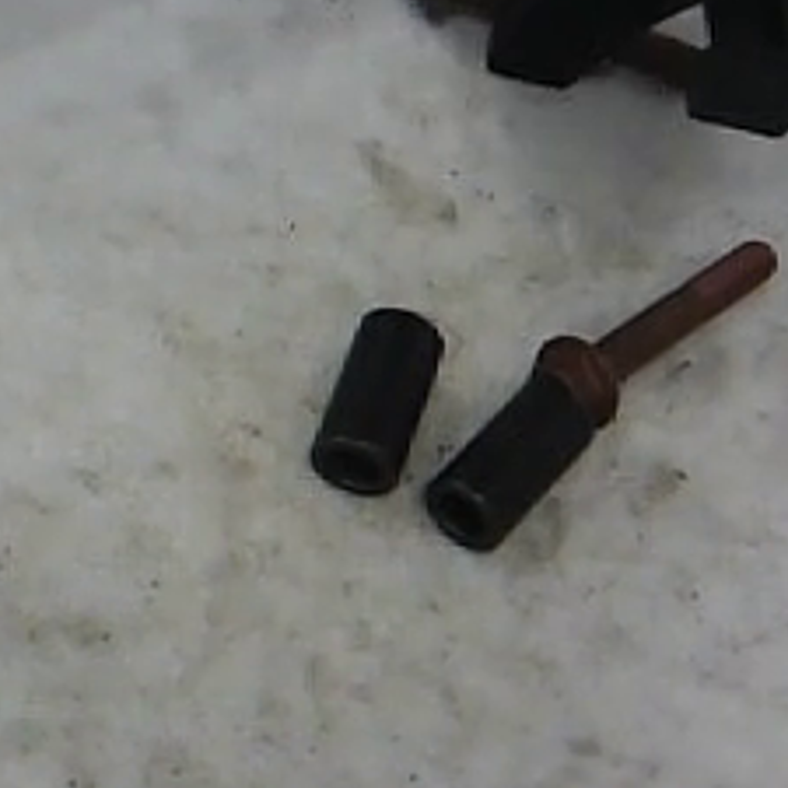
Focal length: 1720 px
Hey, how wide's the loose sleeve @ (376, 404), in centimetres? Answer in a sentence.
To grasp the loose sleeve @ (376, 404), the gripper must open about 1.8 centimetres.

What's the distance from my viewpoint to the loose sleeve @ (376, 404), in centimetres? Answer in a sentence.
In camera coordinates, the loose sleeve @ (376, 404) has a depth of 32.4 centimetres.

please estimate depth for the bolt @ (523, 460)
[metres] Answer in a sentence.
In this image, the depth of the bolt @ (523, 460) is roughly 0.328 metres.

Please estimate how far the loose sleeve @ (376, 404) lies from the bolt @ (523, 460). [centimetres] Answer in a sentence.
The loose sleeve @ (376, 404) and the bolt @ (523, 460) sit about 3.0 centimetres from each other.

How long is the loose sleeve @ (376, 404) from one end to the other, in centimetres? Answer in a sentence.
At its longest, the loose sleeve @ (376, 404) measures roughly 3.7 centimetres.

